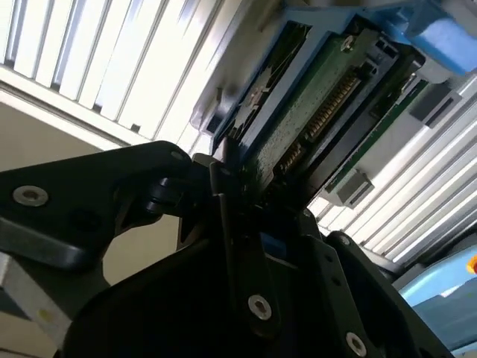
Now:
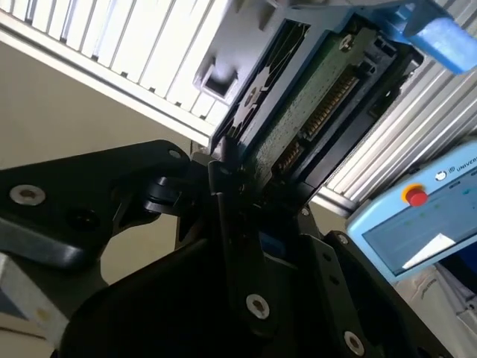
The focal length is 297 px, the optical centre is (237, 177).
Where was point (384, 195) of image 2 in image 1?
[440, 264]
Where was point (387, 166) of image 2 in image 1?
[443, 225]
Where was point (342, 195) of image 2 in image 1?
[381, 257]
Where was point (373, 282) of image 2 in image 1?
on the gripper
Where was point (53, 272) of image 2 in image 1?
on the gripper
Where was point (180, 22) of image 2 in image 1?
[170, 40]
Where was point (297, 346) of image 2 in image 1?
on the gripper
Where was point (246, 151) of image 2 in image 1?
moved
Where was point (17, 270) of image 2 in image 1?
on the gripper
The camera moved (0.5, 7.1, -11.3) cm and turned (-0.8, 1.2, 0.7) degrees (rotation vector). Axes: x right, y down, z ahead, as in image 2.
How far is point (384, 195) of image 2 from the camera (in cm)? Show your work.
Same point in image 1: (440, 264)
Lens distortion: small
Without the rotation = (440, 264) rotated by (0.8, -1.2, -0.7) degrees = (431, 256)
Shift in y = 256 − 195 = 61 px
Pixels from centre = 256 − 177 = 79 px
Depth = (focal length × move down − pixels from centre × move ahead) ÷ shift = (297 × 7.1 − 79 × (-11.3)) ÷ 61 = (2108.7 − (-892.7)) ÷ 61 = 3001.4 ÷ 61 = 49.2 cm
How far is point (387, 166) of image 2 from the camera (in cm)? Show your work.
Same point in image 1: (443, 225)
Lens distortion: small
Without the rotation = (443, 225) rotated by (0.8, -1.2, -0.7) degrees = (434, 218)
Shift in y = 218 − 166 = 52 px
Pixels from centre = 218 − 177 = 41 px
Depth = (focal length × move down − pixels from centre × move ahead) ÷ shift = (297 × 7.1 − 41 × (-11.3)) ÷ 52 = (2108.7 − (-463.3)) ÷ 52 = 2572 ÷ 52 = 49.5 cm
